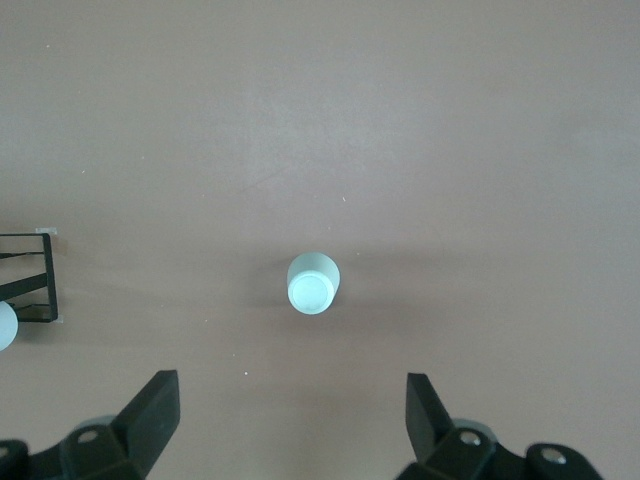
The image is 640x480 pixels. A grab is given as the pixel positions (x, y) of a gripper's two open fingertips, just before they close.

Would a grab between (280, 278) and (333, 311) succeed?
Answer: Yes

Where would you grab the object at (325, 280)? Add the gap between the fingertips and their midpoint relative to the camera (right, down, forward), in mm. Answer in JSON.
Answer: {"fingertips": [[281, 280], [343, 289]], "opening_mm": 79, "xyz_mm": [-13, 56, 496]}

